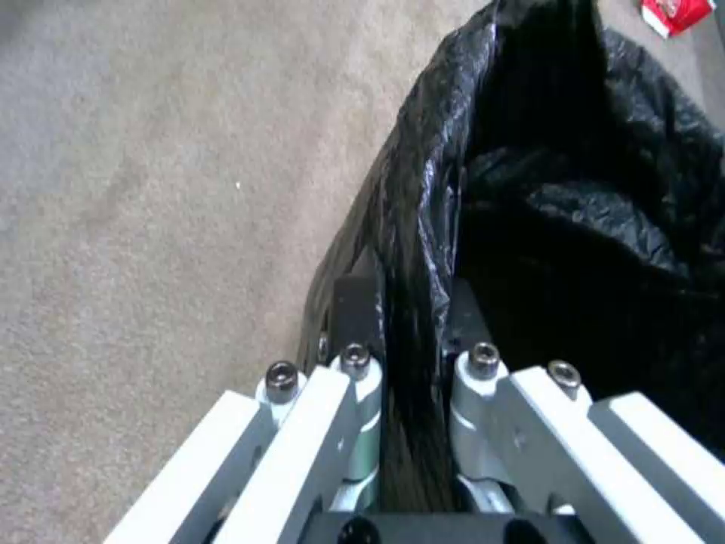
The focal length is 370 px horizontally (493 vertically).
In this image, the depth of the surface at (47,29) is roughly 15 in.
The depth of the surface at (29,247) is 13 in.
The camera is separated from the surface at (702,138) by 7 in.
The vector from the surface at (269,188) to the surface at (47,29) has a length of 10 in.
